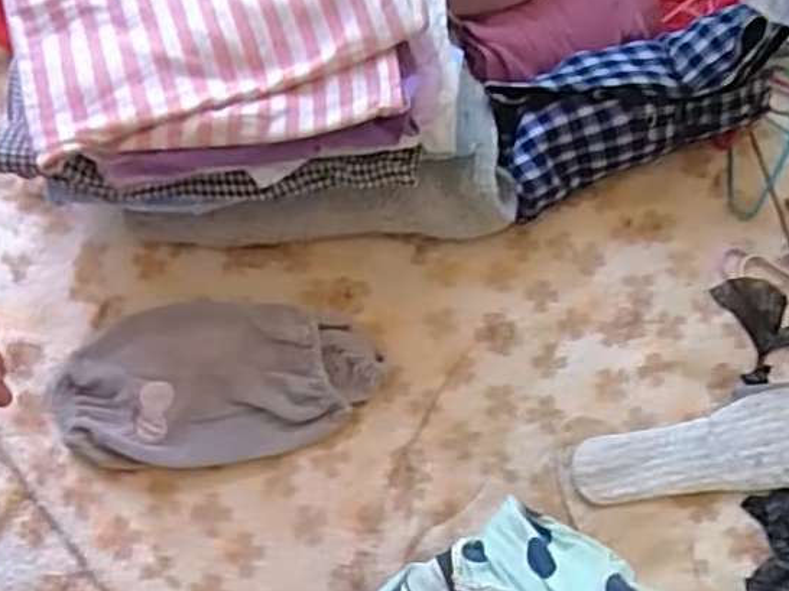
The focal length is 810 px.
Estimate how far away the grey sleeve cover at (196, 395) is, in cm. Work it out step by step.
Opposite edges: (51, 385), (378, 383)
Real span ≈ 28.1 cm
Span in pixels = √((378 - 51)² + (385 - 383)²) = 327 px
Distance = focal length × real span / span in pixels = 810 × 28.1 / 327 = 69.6 cm
